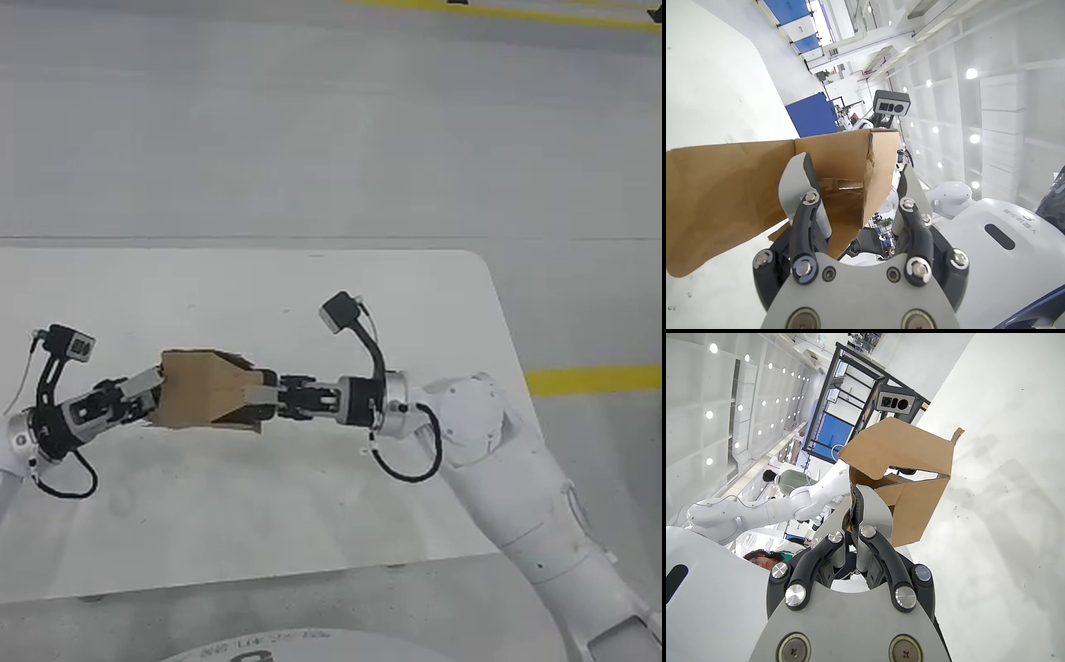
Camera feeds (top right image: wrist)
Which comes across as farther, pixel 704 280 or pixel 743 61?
pixel 743 61

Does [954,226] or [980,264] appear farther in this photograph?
[954,226]

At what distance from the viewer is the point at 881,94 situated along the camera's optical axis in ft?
0.933

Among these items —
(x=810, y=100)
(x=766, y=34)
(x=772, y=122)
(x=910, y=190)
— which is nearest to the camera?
(x=910, y=190)

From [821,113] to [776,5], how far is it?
12.424 feet

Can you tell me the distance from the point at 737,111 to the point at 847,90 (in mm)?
7032

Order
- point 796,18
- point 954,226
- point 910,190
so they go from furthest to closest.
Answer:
point 796,18, point 954,226, point 910,190

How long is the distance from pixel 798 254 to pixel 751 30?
3.574 metres

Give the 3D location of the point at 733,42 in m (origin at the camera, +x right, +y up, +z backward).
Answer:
(-0.372, 0.345, -0.389)

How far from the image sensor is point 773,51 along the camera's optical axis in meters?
2.989

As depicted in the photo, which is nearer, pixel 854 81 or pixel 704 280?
pixel 704 280

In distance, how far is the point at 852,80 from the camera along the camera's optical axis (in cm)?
659.1

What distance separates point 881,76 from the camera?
7524 mm

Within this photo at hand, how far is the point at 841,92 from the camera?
21.624 feet

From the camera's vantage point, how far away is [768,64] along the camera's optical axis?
2.540 metres

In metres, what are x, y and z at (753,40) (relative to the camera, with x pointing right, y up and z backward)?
(-1.745, 1.942, -2.198)

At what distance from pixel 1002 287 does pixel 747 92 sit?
73.0cm

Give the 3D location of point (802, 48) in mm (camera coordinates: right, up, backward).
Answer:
(-2120, 3923, -4984)

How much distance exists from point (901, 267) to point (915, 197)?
0.145 ft

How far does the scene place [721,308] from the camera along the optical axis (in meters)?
0.151

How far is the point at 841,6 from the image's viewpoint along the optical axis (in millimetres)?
5342

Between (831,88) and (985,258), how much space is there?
7314 millimetres

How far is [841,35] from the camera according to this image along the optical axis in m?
5.695
